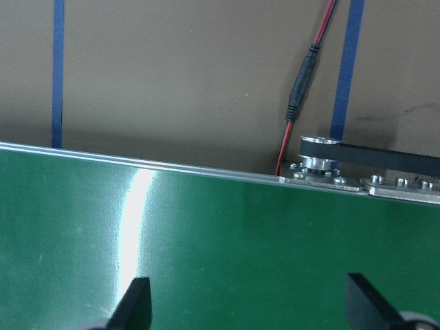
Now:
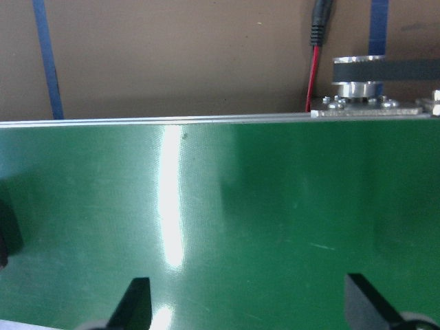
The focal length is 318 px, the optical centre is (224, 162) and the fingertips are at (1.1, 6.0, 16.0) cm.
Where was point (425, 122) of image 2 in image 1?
[363, 198]
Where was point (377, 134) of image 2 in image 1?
[327, 202]
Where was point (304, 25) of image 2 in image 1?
[282, 103]
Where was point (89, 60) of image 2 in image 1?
[96, 99]
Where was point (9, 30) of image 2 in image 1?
[25, 61]
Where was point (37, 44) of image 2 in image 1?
[50, 77]
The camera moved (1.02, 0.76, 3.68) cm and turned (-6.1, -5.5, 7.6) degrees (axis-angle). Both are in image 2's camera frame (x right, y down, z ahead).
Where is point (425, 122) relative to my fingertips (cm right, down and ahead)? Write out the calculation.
Match in image 1: (363, 198)
Lens distortion: small
With the camera's turn undone = (363, 198) rotated by (6.1, 5.5, -7.6) degrees = (402, 143)
Disparity in x = 402 - 425 = -23 px
Pixels from centre = 402 - 224 = 178 px
Depth = (focal length × move right - pixels from centre × move ahead) / disparity = (318 × 1.02 - 178 × 3.68) / (-23) = (324.36 - 655.04) / (-23) = -330.68 / (-23) = 14.4 cm
Right of the camera = (x - centre x) × depth / focal length = (425 - 224) × 14.4 / 318 = 9.1 cm
Down from the camera = (y - centre y) × depth / focal length = (122 - 162) × 14.4 / 318 = -1.8 cm
From the fingertips = (right, down, depth) - fingertips = (9.1, -1.8, 14.4) - (1.1, 6.0, 16.0) = (8.0, -7.8, -1.6) cm
Between the fingers? no
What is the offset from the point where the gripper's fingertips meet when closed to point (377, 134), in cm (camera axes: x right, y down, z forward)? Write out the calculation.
Match in image 1: (327, 202)
Lens distortion: small
With the camera's turn undone = (327, 202) rotated by (6.1, 5.5, -7.6) degrees = (364, 152)
Disparity in y = 152 - 134 = 18 px
Pixels from centre = 152 - 162 = -10 px
Depth = (focal length × move down - pixels from centre × move ahead) / disparity = (318 × 0.76 - (-10) × 3.68) / 18 = (241.68 - (-36.8)) / 18 = 278.48 / 18 = 15.5 cm
Right of the camera = (x - centre x) × depth / focal length = (377 - 224) × 15.5 / 318 = 7.5 cm
Down from the camera = (y - centre y) × depth / focal length = (134 - 162) × 15.5 / 318 = -1.4 cm
From the fingertips = (right, down, depth) - fingertips = (7.5, -1.4, 15.5) - (1.1, 6.0, 16.0) = (6.4, -7.4, -0.5) cm
Between the fingers? no
